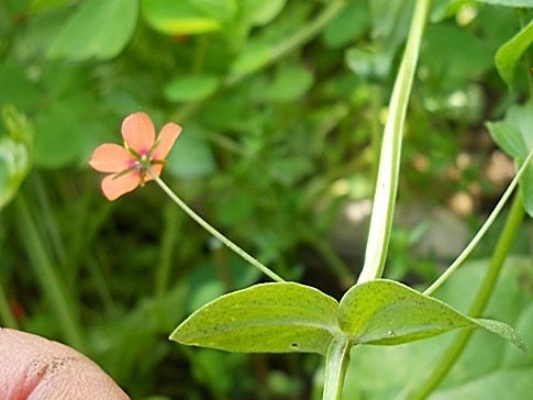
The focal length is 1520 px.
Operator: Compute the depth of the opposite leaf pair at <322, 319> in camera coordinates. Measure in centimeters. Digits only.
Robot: 16.4
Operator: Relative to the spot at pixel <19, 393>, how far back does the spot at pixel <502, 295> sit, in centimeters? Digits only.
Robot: 5.2
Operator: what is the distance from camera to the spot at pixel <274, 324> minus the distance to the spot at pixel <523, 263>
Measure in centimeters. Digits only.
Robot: -7.2
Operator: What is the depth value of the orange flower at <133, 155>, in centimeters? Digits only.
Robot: 17.3
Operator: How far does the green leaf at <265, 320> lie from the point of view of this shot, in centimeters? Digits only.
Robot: 16.3
